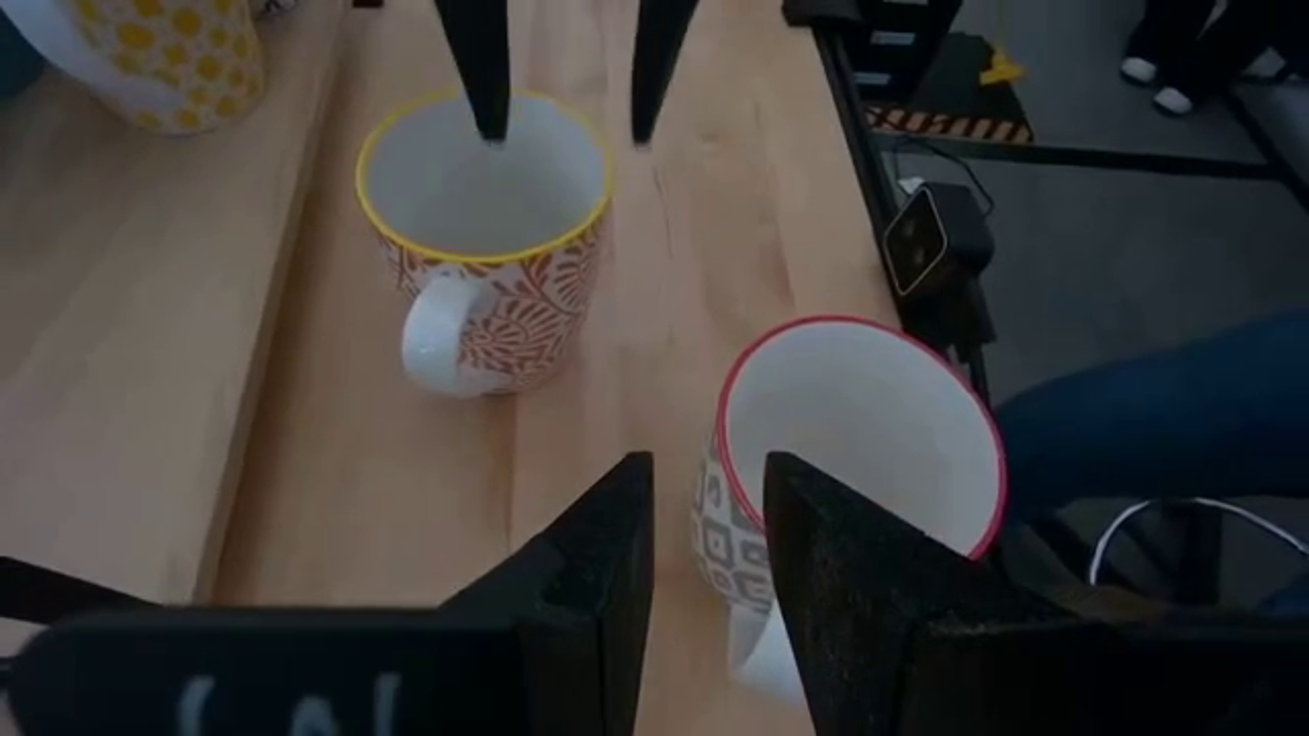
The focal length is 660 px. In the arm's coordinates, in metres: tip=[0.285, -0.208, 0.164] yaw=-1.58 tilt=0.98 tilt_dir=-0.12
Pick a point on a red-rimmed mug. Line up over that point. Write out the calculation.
Red-rimmed mug: at (870, 420)
Going straight down, the gripper lands at: (614, 687)
Offset right in the image ≈ 0.068 m
Offset up in the image ≈ 0.063 m
Image right, in the arm's axes = (cos(yaw), sin(yaw)) = (cos(-1.58), sin(-1.58)) = (-0.009, -1.000)
Image up, in the arm's axes = (-sin(yaw), cos(yaw)) = (1.000, -0.009)
Move = offset right × image right + offset up × image up = 0.068 × (-0.009, -1.000) + 0.063 × (1.000, -0.009) = (0.062, -0.069) m
Goal = tip + move = (0.285, -0.208) + (0.062, -0.069) = (0.347, -0.277) m
Distance to move = √(0.062² + (-0.069)²) = 0.093 m
Already lined up (within 0.02 m)? 0.093 ≥ 0.02, so no
